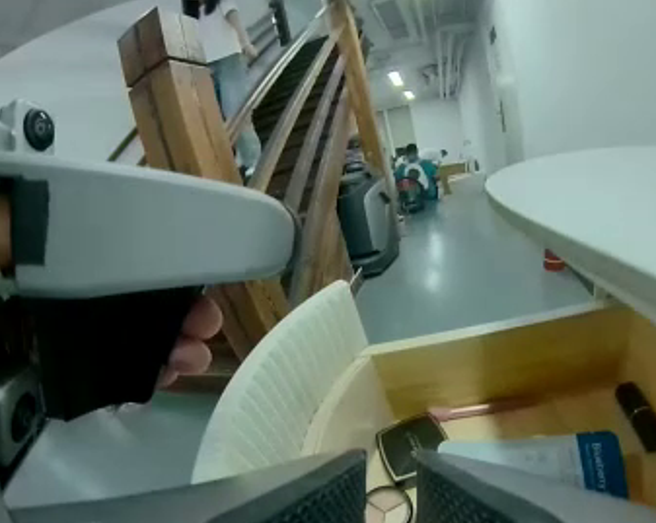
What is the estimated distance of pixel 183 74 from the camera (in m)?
0.663

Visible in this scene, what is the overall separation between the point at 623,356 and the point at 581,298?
1.336 metres

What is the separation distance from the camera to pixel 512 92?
211.2 centimetres

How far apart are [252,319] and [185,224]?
81.0cm

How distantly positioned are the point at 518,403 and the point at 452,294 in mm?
1508

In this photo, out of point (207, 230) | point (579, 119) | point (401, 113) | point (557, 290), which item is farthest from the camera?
point (401, 113)

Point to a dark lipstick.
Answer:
[643,415]

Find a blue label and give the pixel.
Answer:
(604, 463)

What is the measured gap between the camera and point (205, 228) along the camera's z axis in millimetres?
80

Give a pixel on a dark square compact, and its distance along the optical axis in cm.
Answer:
(407, 448), 23.6 cm

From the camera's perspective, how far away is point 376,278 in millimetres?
2251

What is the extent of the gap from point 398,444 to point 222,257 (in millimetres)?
256

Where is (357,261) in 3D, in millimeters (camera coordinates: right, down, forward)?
(208, -3, 2150)

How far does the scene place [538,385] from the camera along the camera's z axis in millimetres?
229

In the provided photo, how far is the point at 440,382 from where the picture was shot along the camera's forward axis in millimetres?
257

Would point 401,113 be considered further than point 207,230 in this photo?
Yes

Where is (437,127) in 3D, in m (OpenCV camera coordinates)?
(1.792, -2.407, 4.810)

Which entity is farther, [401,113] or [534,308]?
[401,113]

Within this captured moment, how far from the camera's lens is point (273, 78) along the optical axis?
1145 millimetres

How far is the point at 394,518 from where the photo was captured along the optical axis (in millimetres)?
175
